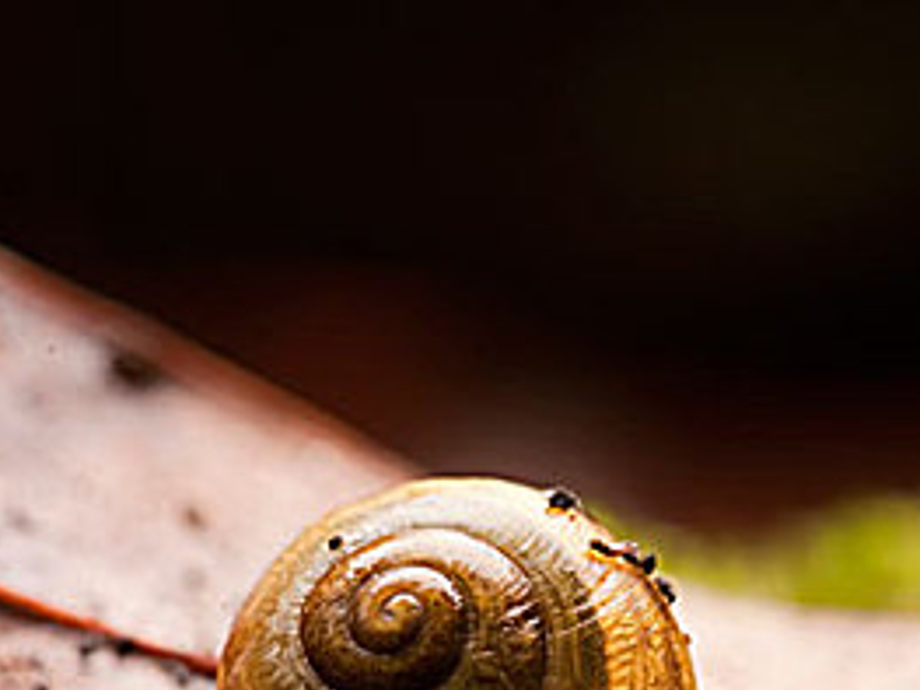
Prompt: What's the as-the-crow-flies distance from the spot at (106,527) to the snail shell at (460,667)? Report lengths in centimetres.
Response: ~2.0 centimetres

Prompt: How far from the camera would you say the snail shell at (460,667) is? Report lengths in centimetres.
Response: ~6.3 centimetres

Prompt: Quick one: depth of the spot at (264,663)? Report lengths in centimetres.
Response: ~6.3 centimetres

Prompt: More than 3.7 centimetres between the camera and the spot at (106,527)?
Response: Yes

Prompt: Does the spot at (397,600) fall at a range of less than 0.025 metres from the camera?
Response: No

